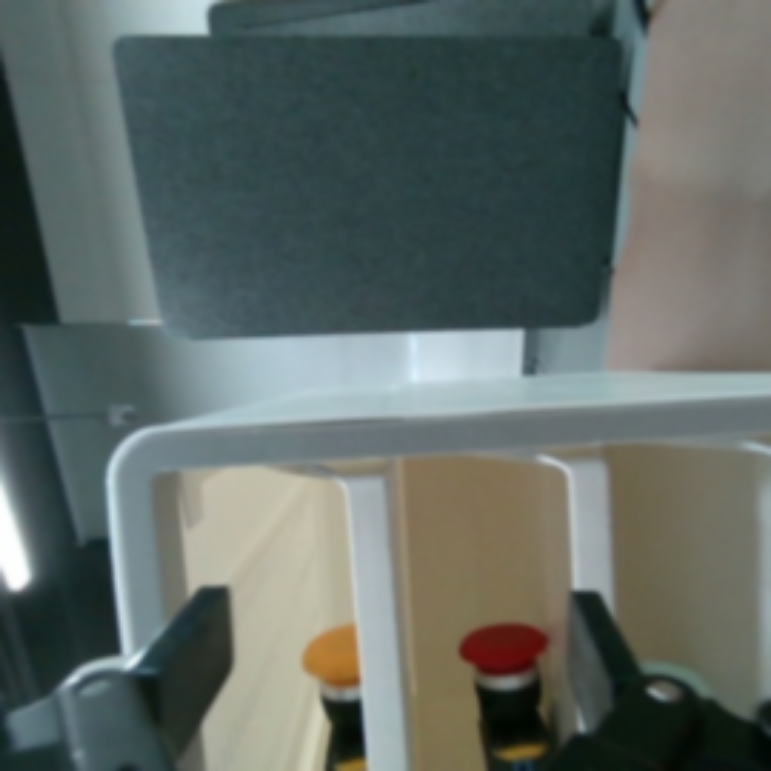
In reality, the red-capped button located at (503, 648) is 2.3 cm wide.
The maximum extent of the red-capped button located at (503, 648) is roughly 3.7 cm.
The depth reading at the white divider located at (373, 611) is 18.4 cm.
